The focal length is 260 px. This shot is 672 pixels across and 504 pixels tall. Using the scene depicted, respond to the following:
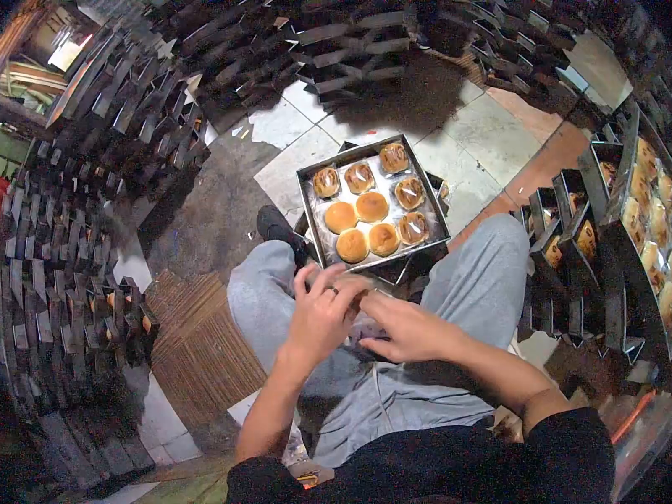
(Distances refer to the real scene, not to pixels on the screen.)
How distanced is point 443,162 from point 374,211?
0.449 m

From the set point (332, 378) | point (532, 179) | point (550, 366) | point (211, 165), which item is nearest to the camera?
point (332, 378)

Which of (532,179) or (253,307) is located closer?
(253,307)

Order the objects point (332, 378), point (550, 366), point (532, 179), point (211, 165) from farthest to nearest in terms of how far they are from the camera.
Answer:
point (211, 165) → point (532, 179) → point (550, 366) → point (332, 378)

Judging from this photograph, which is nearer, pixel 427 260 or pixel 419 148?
pixel 427 260

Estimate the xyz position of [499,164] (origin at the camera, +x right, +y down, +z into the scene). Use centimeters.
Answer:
(71.8, -38.5, 92.0)

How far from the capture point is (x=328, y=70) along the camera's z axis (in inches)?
41.72

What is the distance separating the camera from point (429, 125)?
1.024 metres

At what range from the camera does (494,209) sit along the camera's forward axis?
872mm

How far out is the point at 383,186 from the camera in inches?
34.25

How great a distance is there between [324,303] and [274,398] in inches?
6.41

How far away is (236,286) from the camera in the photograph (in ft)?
1.684

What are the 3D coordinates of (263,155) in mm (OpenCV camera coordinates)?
(-348, -464, 1149)

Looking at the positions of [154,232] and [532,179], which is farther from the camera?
[154,232]

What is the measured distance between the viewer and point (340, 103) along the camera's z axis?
42.37 inches

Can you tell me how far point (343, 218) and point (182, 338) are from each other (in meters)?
1.043

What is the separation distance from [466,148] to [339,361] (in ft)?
3.301

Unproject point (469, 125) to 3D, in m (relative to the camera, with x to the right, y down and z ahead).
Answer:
(0.621, -0.589, 0.983)

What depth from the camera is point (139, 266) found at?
4.092ft

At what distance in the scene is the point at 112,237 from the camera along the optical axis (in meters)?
1.235

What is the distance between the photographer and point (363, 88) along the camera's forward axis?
105.0cm

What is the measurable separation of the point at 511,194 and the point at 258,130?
1.229 metres

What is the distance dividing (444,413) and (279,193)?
1.017 metres
